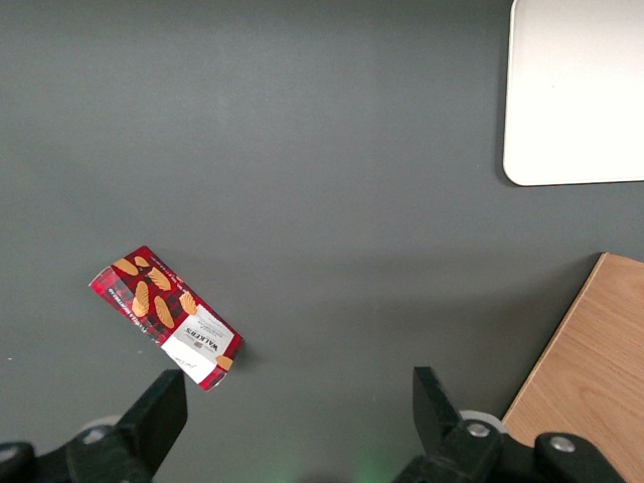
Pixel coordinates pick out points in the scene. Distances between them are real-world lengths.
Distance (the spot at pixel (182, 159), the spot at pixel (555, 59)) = 21.0 in
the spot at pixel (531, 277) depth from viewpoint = 23.6 in
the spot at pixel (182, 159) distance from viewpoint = 22.0 in
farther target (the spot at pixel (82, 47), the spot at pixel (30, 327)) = The spot at pixel (30, 327)
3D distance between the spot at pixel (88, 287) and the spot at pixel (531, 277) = 27.1 in
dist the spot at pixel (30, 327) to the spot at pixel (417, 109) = 26.9 in
